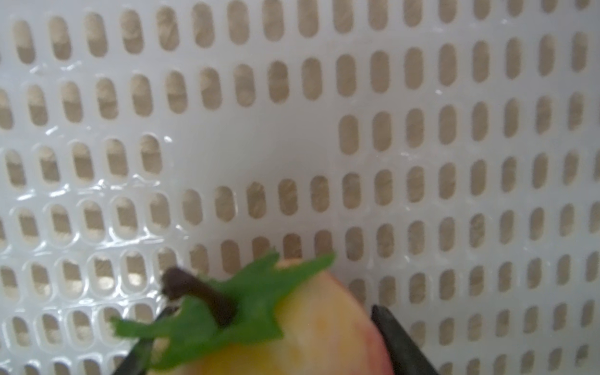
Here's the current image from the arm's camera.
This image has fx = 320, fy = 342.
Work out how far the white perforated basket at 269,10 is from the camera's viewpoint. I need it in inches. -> 3.3 inches
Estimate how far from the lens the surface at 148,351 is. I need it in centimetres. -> 7.4 centimetres
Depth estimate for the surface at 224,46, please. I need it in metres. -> 0.085 metres
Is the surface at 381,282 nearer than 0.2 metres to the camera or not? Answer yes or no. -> Yes
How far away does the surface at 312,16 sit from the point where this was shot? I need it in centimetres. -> 8.5 centimetres
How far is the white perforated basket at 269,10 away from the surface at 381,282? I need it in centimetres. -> 8.6 centimetres
